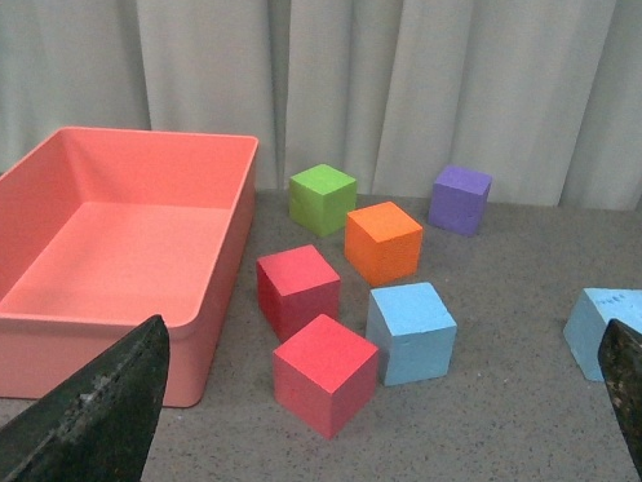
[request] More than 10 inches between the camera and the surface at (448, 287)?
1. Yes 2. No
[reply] 1
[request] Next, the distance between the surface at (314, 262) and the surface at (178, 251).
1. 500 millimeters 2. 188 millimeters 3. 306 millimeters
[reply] 2
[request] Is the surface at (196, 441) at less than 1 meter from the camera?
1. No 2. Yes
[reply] 2
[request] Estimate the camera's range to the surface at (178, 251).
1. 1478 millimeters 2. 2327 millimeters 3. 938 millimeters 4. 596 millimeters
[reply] 4
